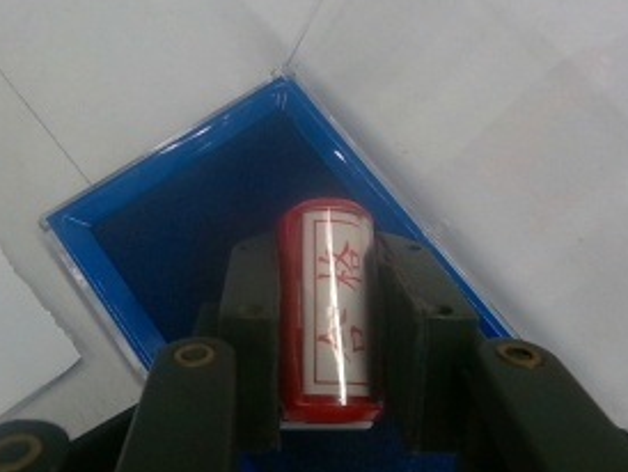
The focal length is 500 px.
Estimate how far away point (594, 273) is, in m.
0.158
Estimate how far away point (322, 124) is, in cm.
14.6
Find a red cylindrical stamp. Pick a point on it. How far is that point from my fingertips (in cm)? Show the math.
Where the fingertips would meet: pixel (320, 287), depth ≈ 11.2 cm
Red cylindrical stamp: pixel (324, 232), depth ≈ 9.5 cm
Ahead = object depth - fingertip depth = 9.5 - 11.2 = -1.7 cm
Right of the fingertips ≈ -0.1 cm
Down from the fingertips ≈ -1.2 cm
Straight-line distance = √(ahead² + right² + down²) = √((-1.7)² + (-0.1)² + (-1.2)²) = 2.1 cm
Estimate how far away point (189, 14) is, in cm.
17.5
